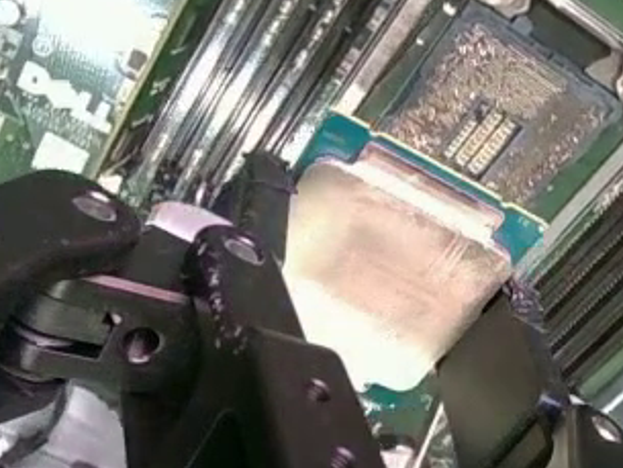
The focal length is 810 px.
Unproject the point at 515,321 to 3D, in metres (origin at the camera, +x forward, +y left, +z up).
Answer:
(0.140, -0.036, -0.015)

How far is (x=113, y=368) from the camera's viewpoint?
0.101 metres

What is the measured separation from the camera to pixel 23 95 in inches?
8.76

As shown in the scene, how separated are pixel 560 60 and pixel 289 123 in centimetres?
7.2

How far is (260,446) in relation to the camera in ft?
0.252

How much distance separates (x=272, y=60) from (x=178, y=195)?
0.153 ft

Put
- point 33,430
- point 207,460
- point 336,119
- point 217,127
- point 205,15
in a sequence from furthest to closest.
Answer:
point 33,430 > point 217,127 > point 205,15 > point 336,119 > point 207,460

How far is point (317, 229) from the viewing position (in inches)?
5.55

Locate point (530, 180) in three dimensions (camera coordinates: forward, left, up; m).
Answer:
(0.225, -0.060, 0.014)

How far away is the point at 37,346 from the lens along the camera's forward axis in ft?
0.315

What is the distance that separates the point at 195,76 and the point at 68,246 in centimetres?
12.6

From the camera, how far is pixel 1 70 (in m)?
0.219

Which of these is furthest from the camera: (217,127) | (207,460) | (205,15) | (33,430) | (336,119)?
(33,430)

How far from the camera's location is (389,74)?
0.697ft

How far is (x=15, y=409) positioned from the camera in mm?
95

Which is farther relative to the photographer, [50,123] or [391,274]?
[50,123]

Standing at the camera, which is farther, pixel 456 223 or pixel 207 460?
pixel 456 223

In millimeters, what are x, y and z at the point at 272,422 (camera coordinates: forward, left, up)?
(77, 4, -18)

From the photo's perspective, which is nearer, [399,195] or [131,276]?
[131,276]

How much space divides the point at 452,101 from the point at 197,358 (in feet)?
0.432

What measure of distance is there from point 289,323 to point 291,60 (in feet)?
0.409

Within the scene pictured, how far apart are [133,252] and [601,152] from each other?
0.504 ft

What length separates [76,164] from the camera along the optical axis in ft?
0.764
